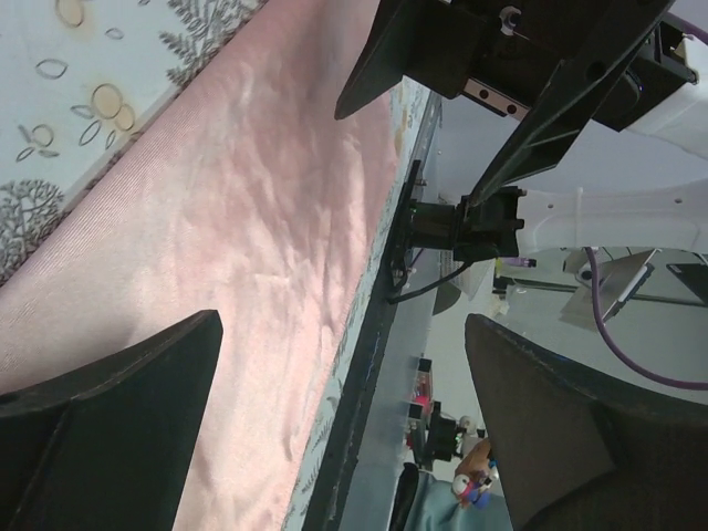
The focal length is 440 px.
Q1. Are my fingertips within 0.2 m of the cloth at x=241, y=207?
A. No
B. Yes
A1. B. Yes

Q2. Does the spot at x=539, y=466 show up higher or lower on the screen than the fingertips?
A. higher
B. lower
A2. B. lower

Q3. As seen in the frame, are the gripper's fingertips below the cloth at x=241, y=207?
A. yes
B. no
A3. A. yes

